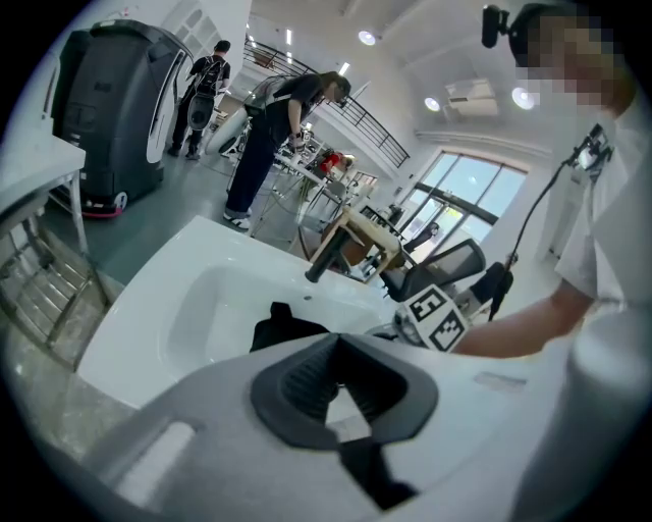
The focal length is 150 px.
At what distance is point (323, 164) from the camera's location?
2.945 metres

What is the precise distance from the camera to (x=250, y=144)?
0.891 m

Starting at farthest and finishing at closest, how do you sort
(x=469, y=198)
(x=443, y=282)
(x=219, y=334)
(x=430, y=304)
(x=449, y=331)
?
1. (x=469, y=198)
2. (x=443, y=282)
3. (x=219, y=334)
4. (x=430, y=304)
5. (x=449, y=331)

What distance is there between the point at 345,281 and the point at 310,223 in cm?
199.3

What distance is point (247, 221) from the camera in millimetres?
1241

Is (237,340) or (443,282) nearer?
(237,340)

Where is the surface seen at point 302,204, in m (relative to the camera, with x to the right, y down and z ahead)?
(-0.628, -1.103, 2.930)

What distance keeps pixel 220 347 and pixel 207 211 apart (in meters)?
1.346

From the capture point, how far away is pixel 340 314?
0.487 m

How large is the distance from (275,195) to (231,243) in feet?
7.379

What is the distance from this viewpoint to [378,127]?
463.4 centimetres

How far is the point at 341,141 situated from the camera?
16.199ft

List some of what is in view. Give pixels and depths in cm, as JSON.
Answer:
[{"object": "bag", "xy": [287, 329], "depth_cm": 32.5}]

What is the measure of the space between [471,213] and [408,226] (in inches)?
80.92

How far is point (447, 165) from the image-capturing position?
4173 mm

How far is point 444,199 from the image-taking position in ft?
13.427

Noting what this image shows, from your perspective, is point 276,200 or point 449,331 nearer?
point 449,331

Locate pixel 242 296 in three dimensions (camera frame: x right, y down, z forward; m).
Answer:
(-0.230, 0.093, 0.352)
